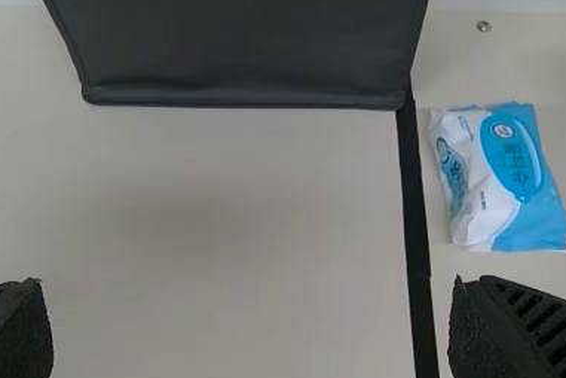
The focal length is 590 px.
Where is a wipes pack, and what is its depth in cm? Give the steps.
Pixel: (501, 189)
Edges: (485, 109), (516, 250)
Span in the image = √((516 − 485)² + (250 − 109)²) = 144 px
Real span ≈ 11.7 cm
Depth = focal length × real span ÷ span in the image = 590 × 11.7 ÷ 144 = 47.9 cm
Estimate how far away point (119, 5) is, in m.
0.439
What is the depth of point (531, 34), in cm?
58.1
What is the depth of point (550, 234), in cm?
45.0
